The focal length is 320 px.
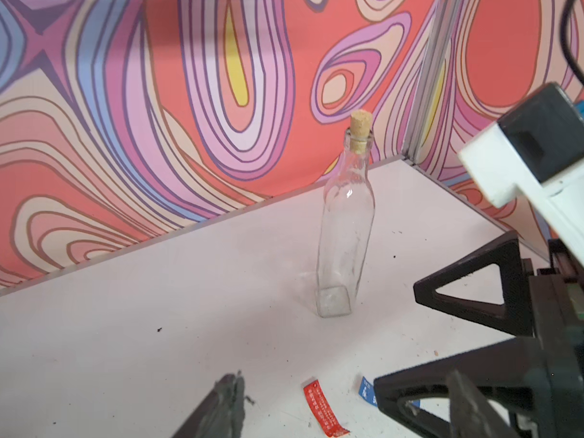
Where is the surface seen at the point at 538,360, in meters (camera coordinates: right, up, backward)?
(0.089, -0.048, -0.106)

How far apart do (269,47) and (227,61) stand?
0.07 metres

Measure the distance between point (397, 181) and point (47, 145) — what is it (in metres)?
0.61

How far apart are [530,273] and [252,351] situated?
0.34 metres

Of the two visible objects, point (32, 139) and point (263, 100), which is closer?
point (32, 139)

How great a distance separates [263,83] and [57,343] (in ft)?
1.46

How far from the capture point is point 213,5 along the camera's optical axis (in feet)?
1.54

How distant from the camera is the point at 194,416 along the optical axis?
0.269ft

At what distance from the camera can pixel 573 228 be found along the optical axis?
4.67 inches

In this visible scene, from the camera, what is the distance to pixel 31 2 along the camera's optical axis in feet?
1.28

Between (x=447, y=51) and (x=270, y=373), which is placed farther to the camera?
(x=447, y=51)

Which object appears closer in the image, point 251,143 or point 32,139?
point 32,139

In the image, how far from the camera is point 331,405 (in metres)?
0.38

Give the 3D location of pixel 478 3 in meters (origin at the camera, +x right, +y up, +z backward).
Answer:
(0.375, 0.406, -0.588)

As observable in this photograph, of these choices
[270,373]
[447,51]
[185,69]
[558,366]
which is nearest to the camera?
[558,366]

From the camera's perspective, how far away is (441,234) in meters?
0.59

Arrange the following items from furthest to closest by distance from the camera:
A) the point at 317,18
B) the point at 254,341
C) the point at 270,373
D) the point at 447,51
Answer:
the point at 447,51, the point at 317,18, the point at 254,341, the point at 270,373

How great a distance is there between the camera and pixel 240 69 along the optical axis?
534 mm

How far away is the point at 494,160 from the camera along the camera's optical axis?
131 mm

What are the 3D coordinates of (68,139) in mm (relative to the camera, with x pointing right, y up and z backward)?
(-288, 99, -475)

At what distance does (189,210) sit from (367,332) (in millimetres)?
371

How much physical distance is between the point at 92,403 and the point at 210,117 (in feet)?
1.26

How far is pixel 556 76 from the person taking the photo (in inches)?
19.86
